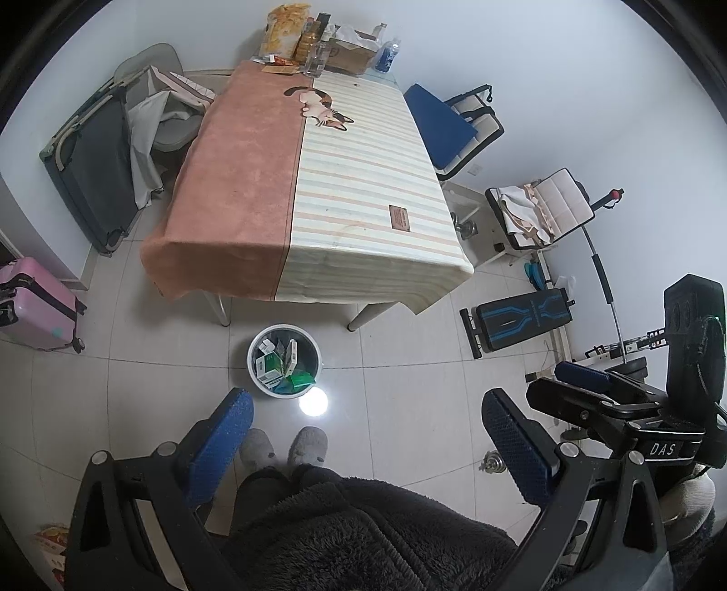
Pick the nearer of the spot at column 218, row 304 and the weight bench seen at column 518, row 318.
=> The spot at column 218, row 304
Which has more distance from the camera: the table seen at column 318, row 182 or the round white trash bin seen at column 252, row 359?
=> The round white trash bin
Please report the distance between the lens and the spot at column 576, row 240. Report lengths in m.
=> 1.71 m
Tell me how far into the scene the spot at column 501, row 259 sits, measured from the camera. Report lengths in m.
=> 1.94 m
